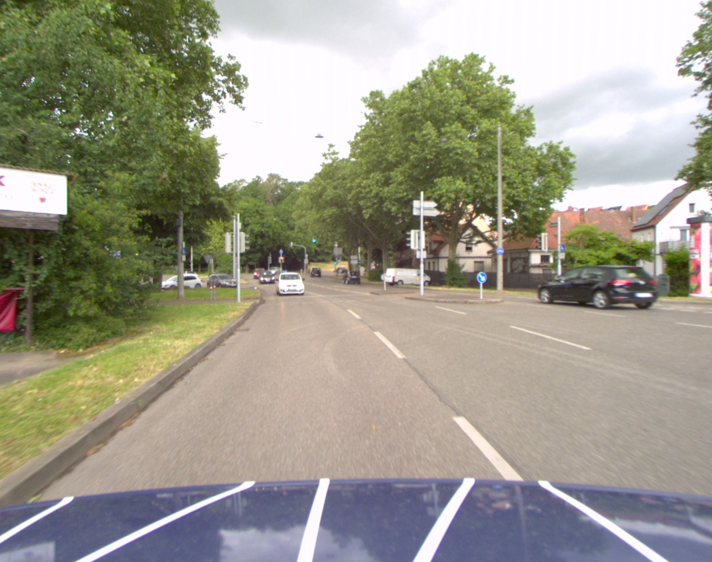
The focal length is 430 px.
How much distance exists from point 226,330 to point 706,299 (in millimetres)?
19195

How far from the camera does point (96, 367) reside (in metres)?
6.53

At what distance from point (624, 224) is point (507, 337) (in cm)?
6054

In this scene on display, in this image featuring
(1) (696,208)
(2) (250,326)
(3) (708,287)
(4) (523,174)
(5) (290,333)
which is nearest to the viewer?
(5) (290,333)

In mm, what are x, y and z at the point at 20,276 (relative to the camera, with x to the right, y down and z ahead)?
(-5250, -79, 6308)

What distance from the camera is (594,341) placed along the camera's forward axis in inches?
357

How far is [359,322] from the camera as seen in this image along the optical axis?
1270cm

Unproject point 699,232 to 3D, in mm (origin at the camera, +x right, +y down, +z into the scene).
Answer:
(16350, -2369, 21740)

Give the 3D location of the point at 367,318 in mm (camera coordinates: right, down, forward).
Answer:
(308, 1156, 13574)

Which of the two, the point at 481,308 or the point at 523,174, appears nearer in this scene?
the point at 481,308

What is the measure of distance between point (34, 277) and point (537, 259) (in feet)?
140

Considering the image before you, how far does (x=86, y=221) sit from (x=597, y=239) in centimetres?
3046

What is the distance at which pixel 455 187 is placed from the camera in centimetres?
2884

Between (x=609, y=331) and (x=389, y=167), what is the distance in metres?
29.8

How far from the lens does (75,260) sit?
7593 mm

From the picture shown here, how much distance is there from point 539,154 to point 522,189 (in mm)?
5122

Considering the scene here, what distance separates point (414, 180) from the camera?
112 ft

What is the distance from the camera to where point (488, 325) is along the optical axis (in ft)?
37.8

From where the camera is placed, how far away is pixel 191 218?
94.5ft

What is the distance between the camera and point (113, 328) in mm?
8388

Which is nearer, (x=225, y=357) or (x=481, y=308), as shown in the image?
(x=225, y=357)

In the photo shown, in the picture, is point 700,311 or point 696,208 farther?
point 696,208

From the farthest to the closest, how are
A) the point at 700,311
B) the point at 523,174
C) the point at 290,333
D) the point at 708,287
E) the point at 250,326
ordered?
the point at 523,174, the point at 708,287, the point at 700,311, the point at 250,326, the point at 290,333
